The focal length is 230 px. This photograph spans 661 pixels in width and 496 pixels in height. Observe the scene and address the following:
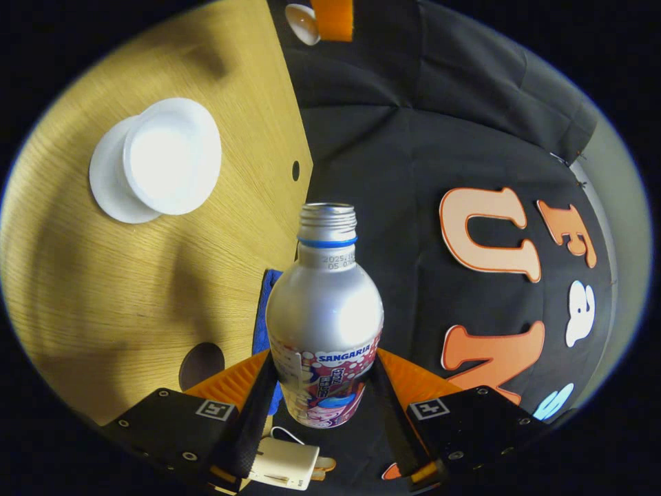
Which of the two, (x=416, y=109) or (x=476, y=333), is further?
(x=416, y=109)

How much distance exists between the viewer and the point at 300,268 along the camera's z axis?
0.099 meters

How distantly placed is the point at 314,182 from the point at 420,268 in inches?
15.07

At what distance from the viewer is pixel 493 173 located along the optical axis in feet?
1.726

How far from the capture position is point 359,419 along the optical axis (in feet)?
1.157

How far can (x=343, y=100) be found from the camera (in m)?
0.543

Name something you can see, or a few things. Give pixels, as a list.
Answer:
- silver water bottle (324,309)
- teacup (173,161)
- small white box (284,466)

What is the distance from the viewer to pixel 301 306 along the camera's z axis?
0.296 ft

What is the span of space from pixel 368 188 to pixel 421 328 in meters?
0.402

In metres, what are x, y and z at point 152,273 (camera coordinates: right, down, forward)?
(-0.180, 0.028, 0.169)

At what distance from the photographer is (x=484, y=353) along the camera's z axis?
35.4cm

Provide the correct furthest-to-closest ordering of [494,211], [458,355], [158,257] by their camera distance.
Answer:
[494,211] > [458,355] > [158,257]

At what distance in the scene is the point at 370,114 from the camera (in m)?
0.529

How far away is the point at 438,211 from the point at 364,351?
0.515 m

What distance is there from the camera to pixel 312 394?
9.9 cm

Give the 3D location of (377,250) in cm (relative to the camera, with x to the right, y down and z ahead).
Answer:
(11.2, 0.6, 51.3)

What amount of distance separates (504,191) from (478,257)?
0.979 feet

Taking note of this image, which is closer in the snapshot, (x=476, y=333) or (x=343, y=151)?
(x=476, y=333)
